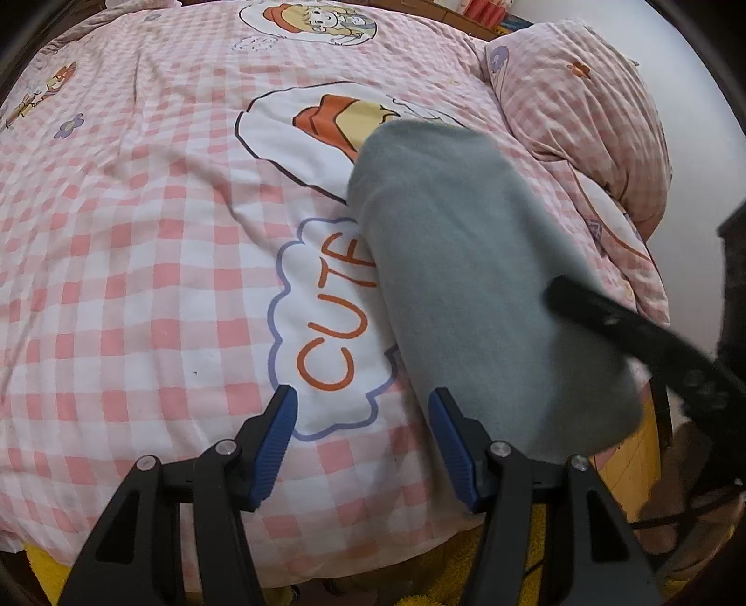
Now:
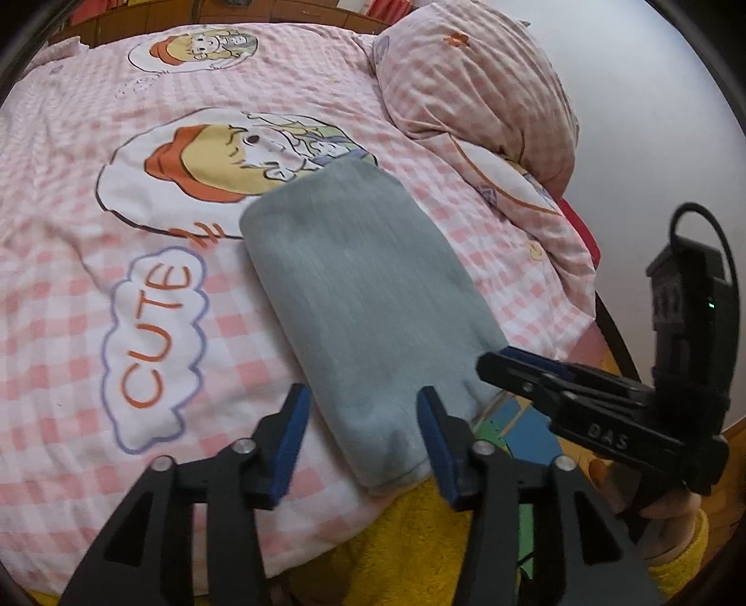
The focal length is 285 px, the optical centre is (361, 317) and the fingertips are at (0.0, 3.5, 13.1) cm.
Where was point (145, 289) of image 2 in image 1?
[324, 257]
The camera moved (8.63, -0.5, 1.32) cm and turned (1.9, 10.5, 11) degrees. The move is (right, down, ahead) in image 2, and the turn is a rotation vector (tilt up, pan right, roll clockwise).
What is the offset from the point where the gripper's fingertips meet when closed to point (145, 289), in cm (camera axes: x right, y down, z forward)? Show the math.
In image 1: (324, 257)
Lens distortion: too large to triangulate
Estimated depth ≈ 15.0 cm
Right of the camera ≈ -14.4 cm
Down from the camera ≈ -1.8 cm
From the fingertips = (right, down, depth) - fingertips = (-14.4, -1.8, 15.0) - (0.0, 3.5, 13.1) = (-14.4, -5.3, 1.9) cm
Between the fingers? no
